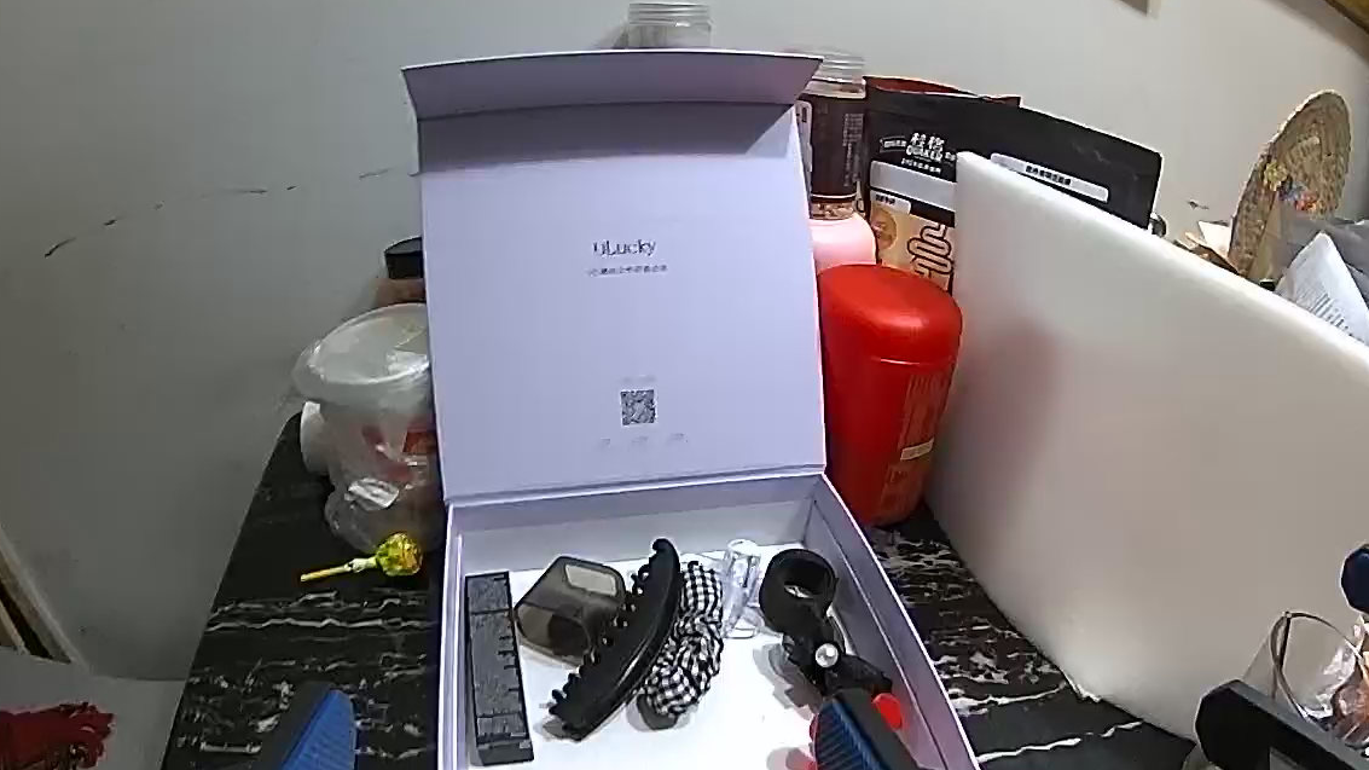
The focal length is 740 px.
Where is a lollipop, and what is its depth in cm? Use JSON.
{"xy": [389, 559], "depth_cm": 43.6}
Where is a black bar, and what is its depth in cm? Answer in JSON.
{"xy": [494, 667], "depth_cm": 36.5}
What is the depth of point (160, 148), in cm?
48.1
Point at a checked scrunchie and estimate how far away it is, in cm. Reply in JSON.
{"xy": [685, 653], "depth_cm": 36.2}
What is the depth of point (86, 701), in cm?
67.8
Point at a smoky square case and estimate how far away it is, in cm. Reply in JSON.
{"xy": [570, 607], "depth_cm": 37.8}
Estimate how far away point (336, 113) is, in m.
0.488
